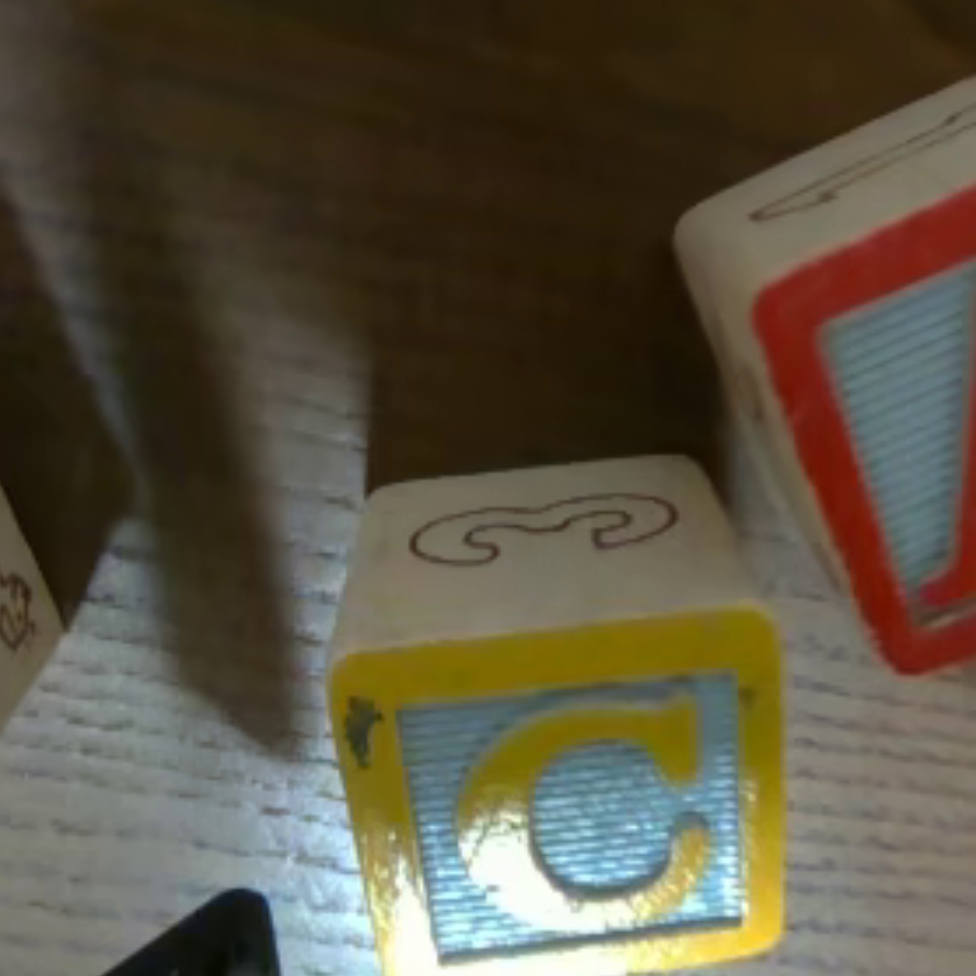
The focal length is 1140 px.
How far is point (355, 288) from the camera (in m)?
0.092
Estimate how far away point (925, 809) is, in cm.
12.0
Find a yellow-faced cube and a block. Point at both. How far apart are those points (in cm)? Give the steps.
Yellow-faced cube: pixel (550, 645), depth ~ 7.3 cm
Block: pixel (970, 281), depth ~ 6.6 cm
Offset in the image plane ~ 3.3 cm
Depth offset = 7.3 - 6.6 = 0.7 cm
Straight-line distance = sqrt(offset in the image plane**2 + depth offset**2) = sqrt(3.3**2 + 0.7**2) = 3.4 cm
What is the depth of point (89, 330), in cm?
9.1
